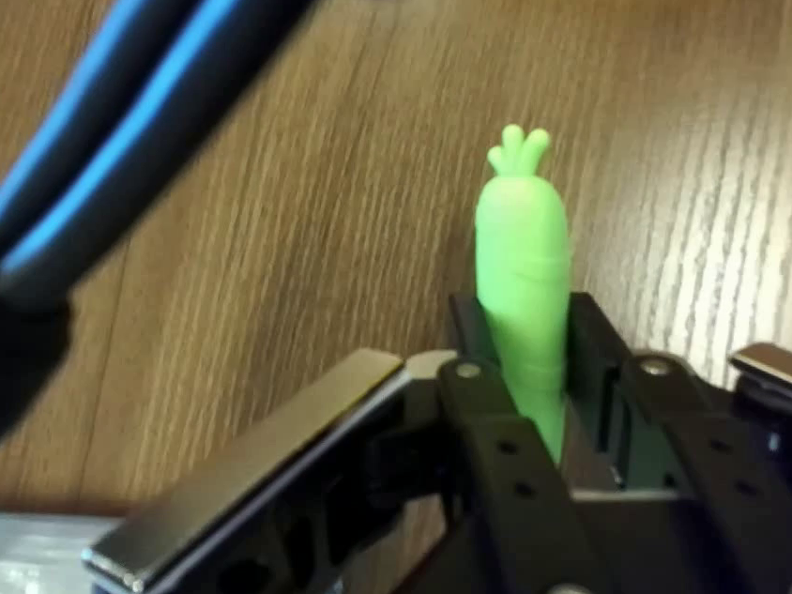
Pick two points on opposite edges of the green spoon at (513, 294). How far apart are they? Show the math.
True span ≈ 2.2 cm
Endpoints: (476, 295), (570, 293)
Apparent span = sqrt((570 - 476)^2 + (295 - 293)^2) = 94 px
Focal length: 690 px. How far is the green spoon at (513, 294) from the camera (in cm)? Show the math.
Distance = focal length * true span / apparent span = 690 * 2.2 / 94 = 16.1 cm
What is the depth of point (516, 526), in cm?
8.1
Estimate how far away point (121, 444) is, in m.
0.213
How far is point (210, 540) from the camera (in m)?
0.087
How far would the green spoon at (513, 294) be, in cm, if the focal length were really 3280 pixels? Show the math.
Distance = focal length * true span / apparent span = 3280 * 2.2 / 94 = 76.8 cm
